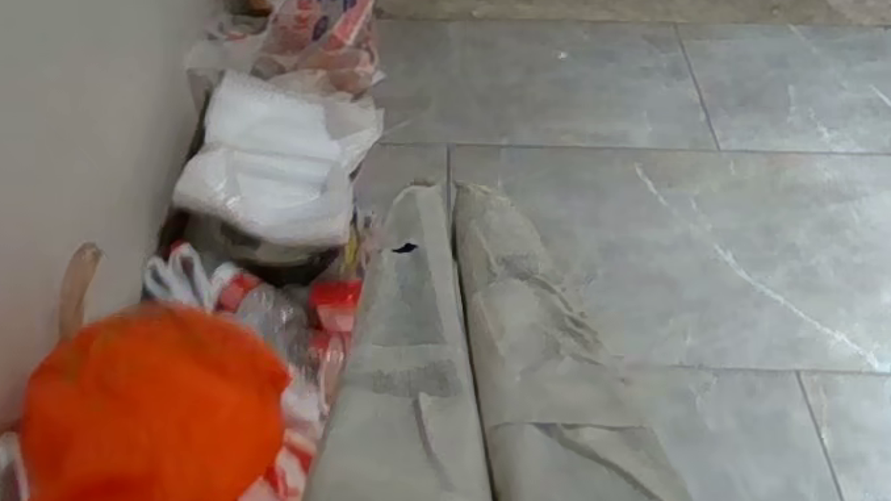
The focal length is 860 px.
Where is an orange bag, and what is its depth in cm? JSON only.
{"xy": [153, 426], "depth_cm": 59.7}
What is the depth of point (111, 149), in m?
0.909
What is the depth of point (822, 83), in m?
1.390
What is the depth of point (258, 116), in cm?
111.0
